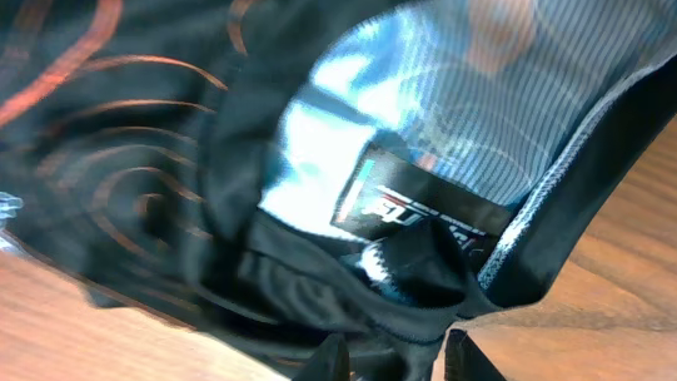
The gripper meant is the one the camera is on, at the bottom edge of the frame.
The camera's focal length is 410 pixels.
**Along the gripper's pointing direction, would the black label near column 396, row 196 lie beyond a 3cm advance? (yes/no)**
yes

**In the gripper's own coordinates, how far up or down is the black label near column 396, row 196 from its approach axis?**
up 2.5cm

